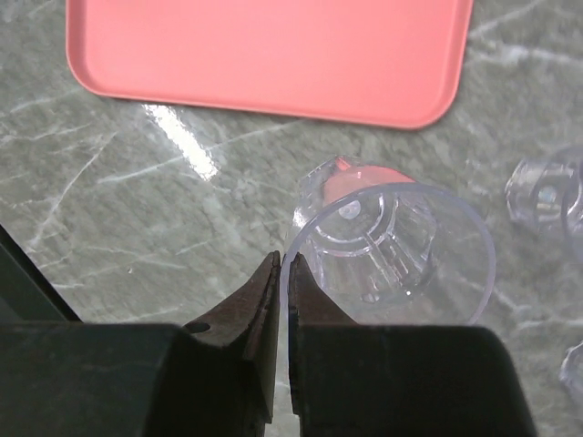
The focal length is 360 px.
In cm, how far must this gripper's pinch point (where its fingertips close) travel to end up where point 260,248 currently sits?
16.2

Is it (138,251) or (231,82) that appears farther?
(138,251)

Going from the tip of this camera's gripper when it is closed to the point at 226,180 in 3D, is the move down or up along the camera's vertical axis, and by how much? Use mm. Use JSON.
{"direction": "up", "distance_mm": 49}

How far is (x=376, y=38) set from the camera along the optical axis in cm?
27.1

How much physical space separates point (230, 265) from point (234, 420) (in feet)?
0.85

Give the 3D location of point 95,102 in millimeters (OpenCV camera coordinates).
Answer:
(-173, -98, 303)

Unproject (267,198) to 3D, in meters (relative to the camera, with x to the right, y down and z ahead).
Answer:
(-0.026, -0.015, 0.301)

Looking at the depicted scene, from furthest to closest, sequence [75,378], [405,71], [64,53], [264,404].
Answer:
[64,53] > [405,71] > [264,404] > [75,378]

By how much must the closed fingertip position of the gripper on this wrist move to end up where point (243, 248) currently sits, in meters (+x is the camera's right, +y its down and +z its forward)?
(-0.042, 0.009, 0.161)

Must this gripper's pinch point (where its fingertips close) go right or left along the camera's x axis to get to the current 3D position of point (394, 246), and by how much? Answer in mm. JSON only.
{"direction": "right", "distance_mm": 63}

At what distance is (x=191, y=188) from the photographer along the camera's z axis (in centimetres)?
30.6

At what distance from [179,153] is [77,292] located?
16.7 centimetres

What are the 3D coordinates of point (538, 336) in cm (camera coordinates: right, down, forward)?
(20.2, 10.1, 29.8)

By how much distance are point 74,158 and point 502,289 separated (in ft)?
1.26

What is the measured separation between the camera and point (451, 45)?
26.5 centimetres

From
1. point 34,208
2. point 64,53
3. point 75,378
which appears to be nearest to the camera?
point 75,378

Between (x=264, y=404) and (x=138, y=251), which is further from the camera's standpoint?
(x=138, y=251)

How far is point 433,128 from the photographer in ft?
0.92

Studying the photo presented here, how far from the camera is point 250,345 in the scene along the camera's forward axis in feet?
0.20

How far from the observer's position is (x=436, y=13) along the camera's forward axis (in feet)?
0.86

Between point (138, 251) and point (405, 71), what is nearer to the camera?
point (405, 71)

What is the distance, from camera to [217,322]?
0.08m

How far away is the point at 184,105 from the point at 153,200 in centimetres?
8.6

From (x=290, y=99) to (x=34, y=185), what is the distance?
0.24 metres

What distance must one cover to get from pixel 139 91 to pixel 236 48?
88 millimetres

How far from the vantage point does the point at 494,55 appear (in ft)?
0.88

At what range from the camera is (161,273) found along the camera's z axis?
0.32m
